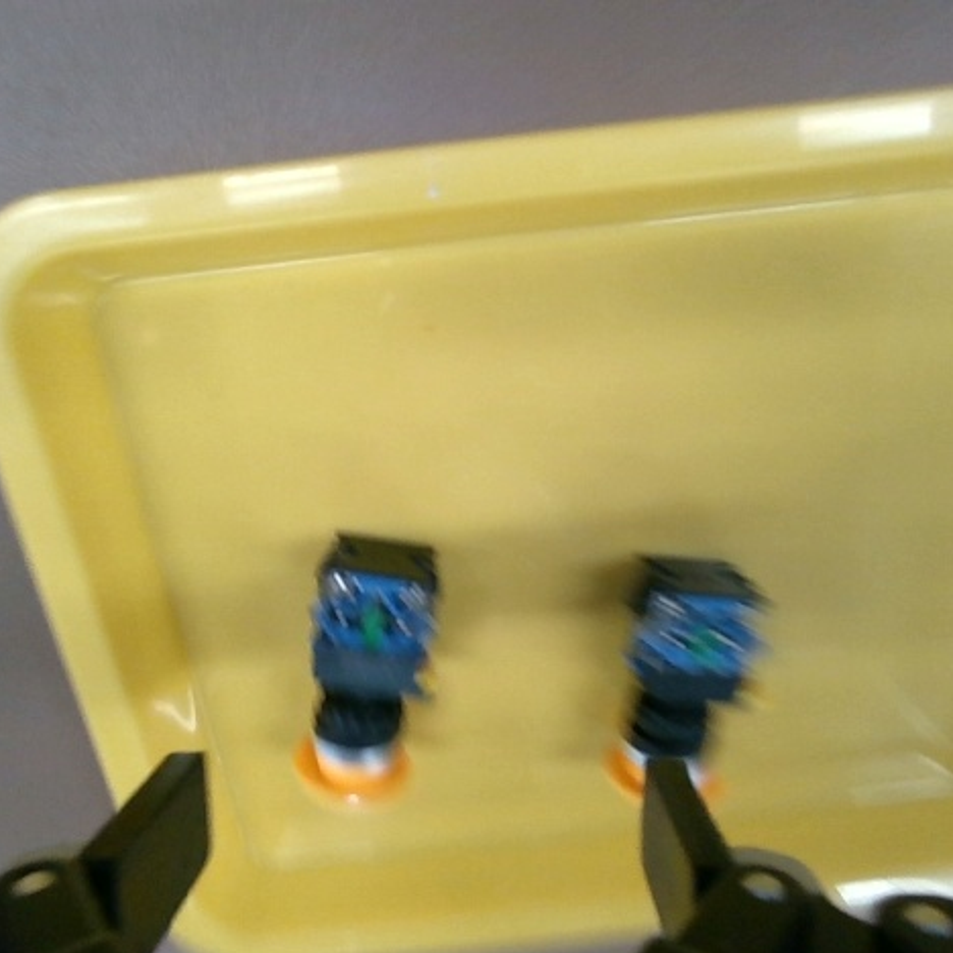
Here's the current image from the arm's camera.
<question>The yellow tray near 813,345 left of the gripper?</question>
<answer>no</answer>
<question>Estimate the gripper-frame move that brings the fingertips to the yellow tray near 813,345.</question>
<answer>109 millimetres to the right, 95 millimetres up, 80 millimetres forward</answer>
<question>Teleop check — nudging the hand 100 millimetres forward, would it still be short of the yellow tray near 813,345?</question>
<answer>no</answer>
